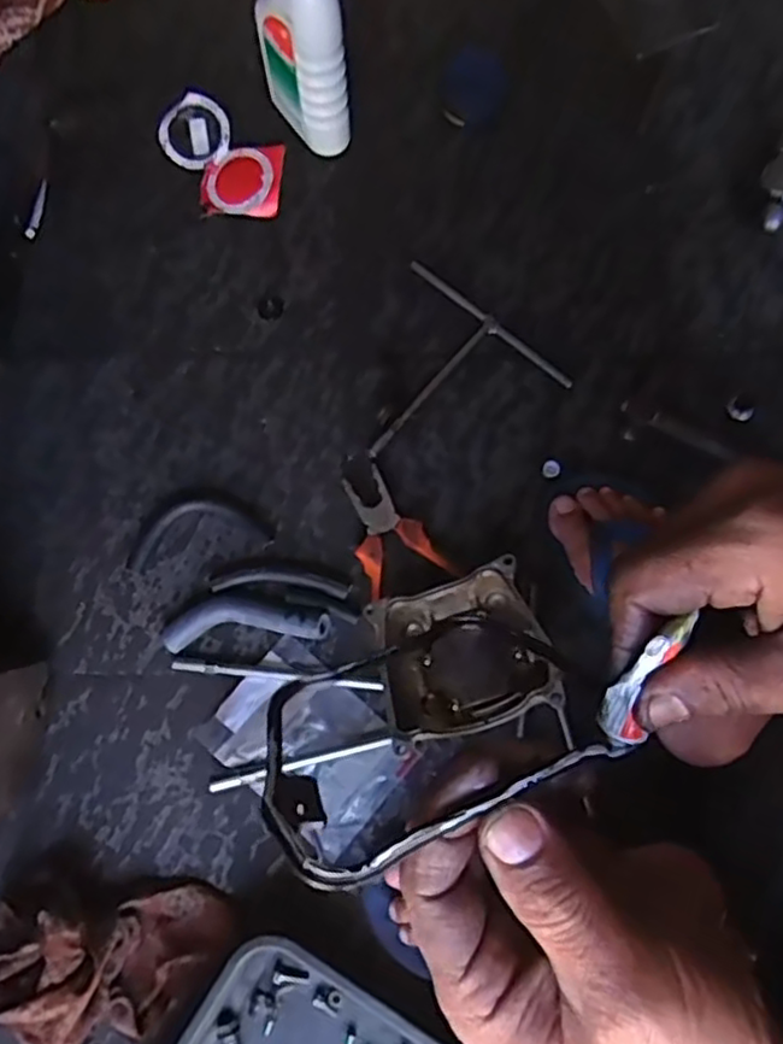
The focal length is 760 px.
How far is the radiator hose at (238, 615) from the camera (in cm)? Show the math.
Opposite edges: (161, 634), (329, 618)
Actual size ~ 14.2 cm
Apparent size = sqrt((329 - 161)**2 + (634 - 618)**2) = 169 px
Depth = focal length * actual size / apparent size = 760 * 14.2 / 169 = 63.9 cm
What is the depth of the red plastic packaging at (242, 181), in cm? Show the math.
Opposite edges: (201, 181), (281, 181)
Actual size ~ 7.9 cm
Apparent size = 281 - 201 = 80 px
Depth = focal length * actual size / apparent size = 760 * 7.9 / 80 = 75.0 cm
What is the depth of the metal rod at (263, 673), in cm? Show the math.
Opposite edges: (172, 663), (382, 684)
Actual size ~ 17.8 cm
Apparent size = sqrt((382 - 172)**2 + (684 - 663)**2) = 211 px
Depth = focal length * actual size / apparent size = 760 * 17.8 / 211 = 64.1 cm
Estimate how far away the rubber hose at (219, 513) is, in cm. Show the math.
Opposite edges: (126, 564), (268, 530)
Actual size ~ 12.9 cm
Apparent size = sqrt((268 - 126)**2 + (564 - 530)**2) = 146 px
Depth = focal length * actual size / apparent size = 760 * 12.9 / 146 = 67.2 cm
